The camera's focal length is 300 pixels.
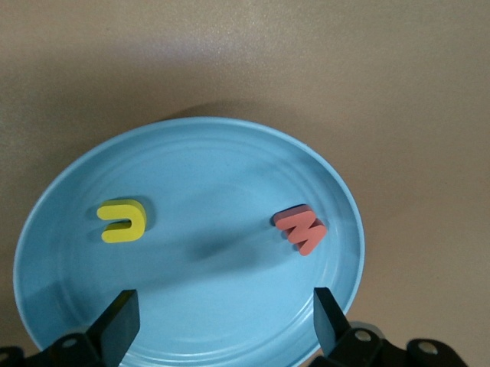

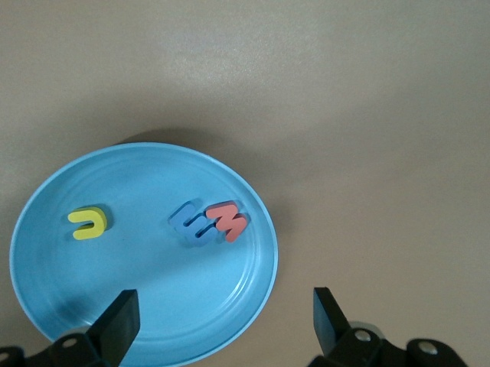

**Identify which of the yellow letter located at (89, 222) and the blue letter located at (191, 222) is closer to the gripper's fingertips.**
The blue letter

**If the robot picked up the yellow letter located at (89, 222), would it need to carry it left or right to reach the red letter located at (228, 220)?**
Right

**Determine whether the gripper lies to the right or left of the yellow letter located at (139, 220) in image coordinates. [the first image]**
Right

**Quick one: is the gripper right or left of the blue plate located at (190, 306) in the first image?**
Right

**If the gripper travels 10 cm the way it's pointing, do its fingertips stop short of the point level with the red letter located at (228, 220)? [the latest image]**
No

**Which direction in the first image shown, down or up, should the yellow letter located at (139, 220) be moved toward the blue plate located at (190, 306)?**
Down

